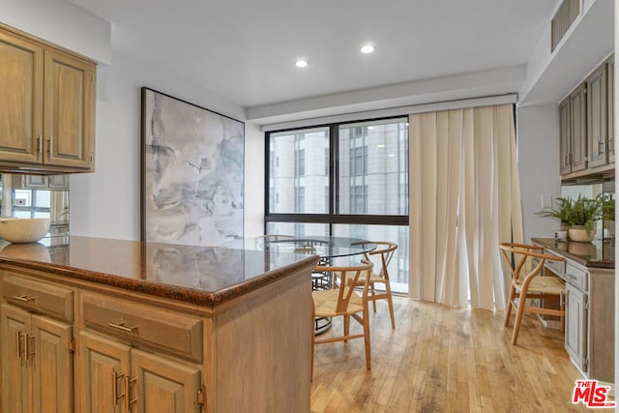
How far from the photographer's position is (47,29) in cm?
215

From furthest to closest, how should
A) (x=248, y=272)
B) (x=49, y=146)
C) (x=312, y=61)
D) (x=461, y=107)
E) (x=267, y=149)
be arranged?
(x=267, y=149), (x=461, y=107), (x=312, y=61), (x=49, y=146), (x=248, y=272)

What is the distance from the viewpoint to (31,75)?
6.84 feet

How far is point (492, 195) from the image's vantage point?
377 centimetres

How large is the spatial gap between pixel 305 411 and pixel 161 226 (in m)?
2.54

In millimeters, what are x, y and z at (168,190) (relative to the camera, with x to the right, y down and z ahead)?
(-1447, -169, 3469)

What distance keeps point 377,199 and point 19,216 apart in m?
3.61

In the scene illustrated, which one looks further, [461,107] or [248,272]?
[461,107]

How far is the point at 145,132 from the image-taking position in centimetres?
323

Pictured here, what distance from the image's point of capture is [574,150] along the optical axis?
3.18 m

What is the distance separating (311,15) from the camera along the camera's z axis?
2.43 m

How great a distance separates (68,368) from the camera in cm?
130

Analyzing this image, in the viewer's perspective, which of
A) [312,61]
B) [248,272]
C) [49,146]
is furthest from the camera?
[312,61]

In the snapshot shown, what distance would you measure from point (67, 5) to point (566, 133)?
4.38 meters

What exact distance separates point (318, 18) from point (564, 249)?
2670mm

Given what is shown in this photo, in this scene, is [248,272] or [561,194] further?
[561,194]

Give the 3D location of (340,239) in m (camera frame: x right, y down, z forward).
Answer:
(0.36, 0.37, 3.83)

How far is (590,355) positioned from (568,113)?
2.29m

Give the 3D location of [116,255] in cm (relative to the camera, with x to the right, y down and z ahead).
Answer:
(-87, 22, 152)

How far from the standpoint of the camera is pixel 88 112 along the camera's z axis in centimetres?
240

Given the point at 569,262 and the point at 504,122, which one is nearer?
the point at 569,262

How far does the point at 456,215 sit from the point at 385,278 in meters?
1.31

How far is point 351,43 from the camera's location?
282 cm
